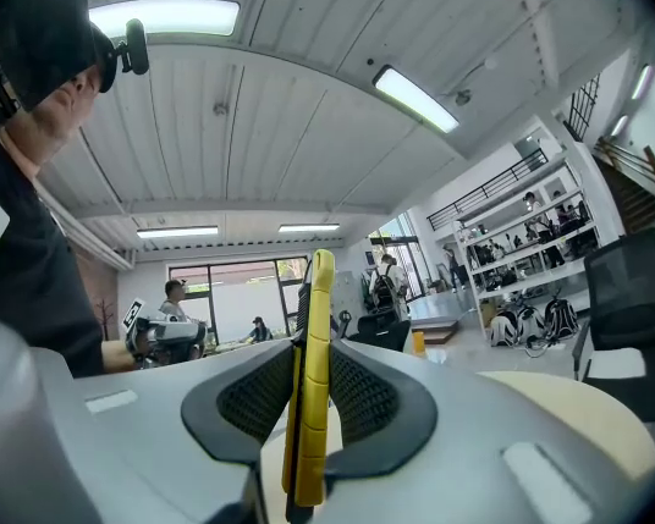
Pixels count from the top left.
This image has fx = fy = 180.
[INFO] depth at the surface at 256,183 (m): 2.22
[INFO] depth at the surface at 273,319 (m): 4.28
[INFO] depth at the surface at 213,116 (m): 1.15
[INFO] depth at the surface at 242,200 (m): 2.42
